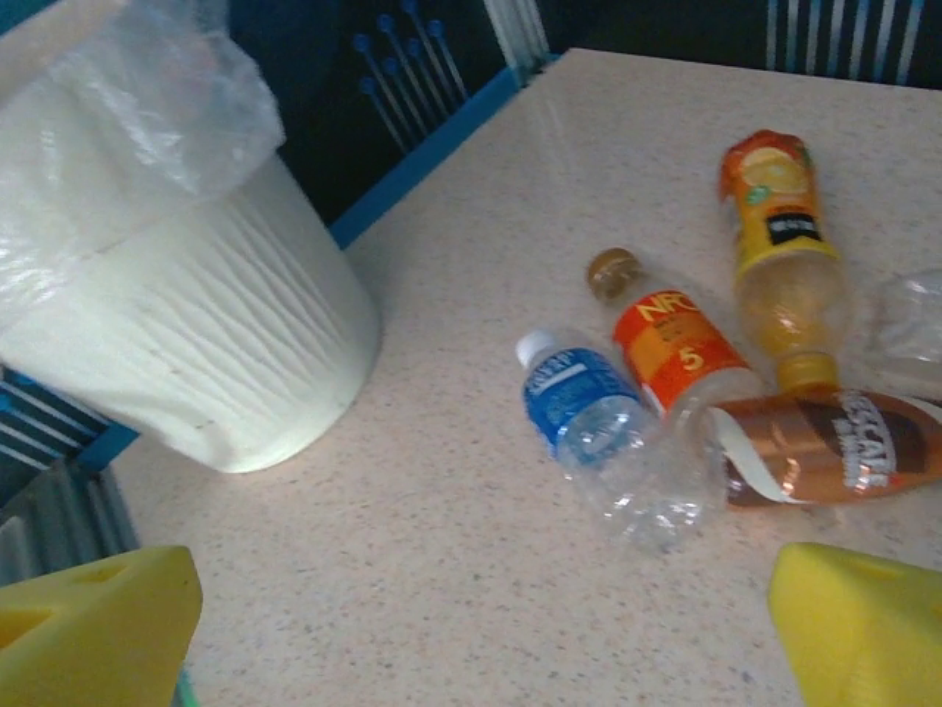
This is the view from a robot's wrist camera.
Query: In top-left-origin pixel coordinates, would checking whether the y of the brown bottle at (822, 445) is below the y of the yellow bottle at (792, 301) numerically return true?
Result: No.
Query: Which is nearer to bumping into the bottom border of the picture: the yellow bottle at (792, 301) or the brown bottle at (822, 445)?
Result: The brown bottle.
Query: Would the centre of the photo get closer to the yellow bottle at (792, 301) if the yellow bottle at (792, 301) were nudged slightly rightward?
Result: No.
